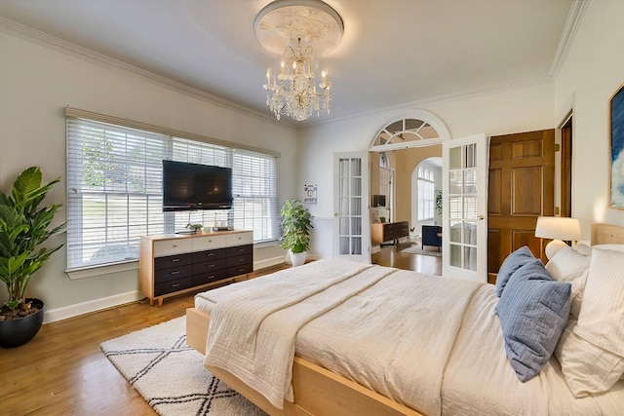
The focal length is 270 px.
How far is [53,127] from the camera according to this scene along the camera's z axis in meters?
2.81

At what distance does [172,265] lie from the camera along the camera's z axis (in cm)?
333

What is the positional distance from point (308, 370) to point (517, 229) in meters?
3.64

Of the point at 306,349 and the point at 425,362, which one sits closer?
the point at 425,362

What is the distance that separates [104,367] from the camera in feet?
6.74

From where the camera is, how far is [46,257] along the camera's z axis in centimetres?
253

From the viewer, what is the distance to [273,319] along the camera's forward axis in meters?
1.52

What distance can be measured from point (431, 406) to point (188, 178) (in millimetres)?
3704

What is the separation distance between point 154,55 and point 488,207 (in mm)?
4626

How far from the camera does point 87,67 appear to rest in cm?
301

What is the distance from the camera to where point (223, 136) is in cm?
441

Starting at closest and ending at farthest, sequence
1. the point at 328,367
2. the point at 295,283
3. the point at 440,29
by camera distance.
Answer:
the point at 328,367 < the point at 295,283 < the point at 440,29

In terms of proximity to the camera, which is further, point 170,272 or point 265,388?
point 170,272

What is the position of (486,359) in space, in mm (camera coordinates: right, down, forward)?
(707, 617, 1113)

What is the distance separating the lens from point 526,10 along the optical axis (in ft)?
7.61

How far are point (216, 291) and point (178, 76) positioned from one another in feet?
9.62

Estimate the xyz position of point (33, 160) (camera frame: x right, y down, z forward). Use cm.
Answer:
(-274, -47, 270)

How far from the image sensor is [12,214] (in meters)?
2.28

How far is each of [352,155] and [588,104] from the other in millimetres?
3152

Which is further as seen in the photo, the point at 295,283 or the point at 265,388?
the point at 295,283

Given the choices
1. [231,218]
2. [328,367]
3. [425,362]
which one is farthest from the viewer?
[231,218]

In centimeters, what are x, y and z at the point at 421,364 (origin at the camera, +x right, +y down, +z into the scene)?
(44, 63, 110)

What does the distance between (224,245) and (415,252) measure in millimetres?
4757
